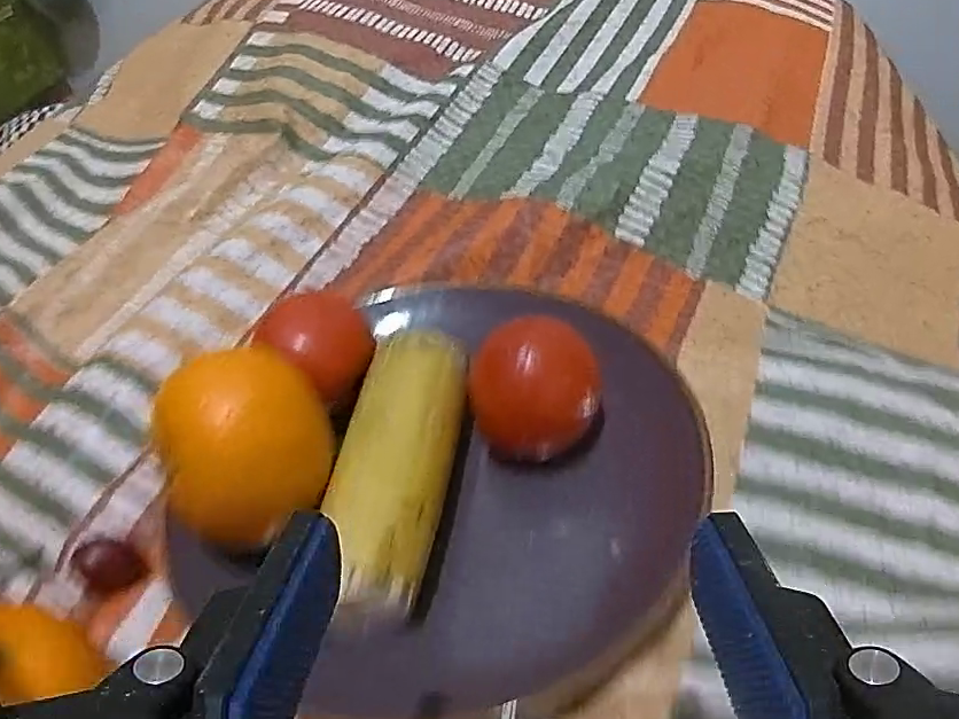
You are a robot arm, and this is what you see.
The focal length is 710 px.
The true width of the yellow corn cob is 4 cm.
The distance between the lens and the dark purple plate is 21 cm.
